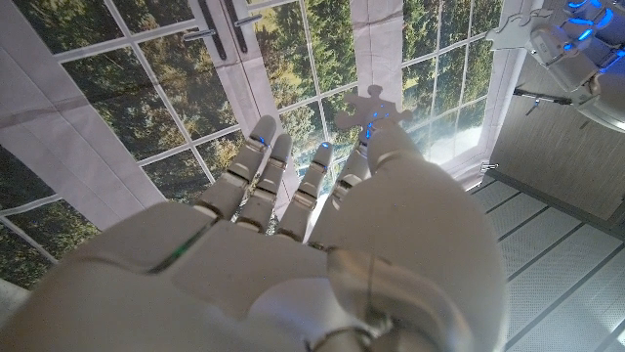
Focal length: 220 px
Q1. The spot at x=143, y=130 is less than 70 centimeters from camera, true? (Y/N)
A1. Y.

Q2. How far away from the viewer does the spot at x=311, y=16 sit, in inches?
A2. 19 inches.

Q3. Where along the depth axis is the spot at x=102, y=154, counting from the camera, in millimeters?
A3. 451 millimeters.

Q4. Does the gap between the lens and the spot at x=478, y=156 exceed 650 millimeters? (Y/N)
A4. Y.

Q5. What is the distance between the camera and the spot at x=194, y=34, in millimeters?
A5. 420 millimeters.

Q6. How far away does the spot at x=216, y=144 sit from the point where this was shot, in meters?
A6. 0.53 meters.

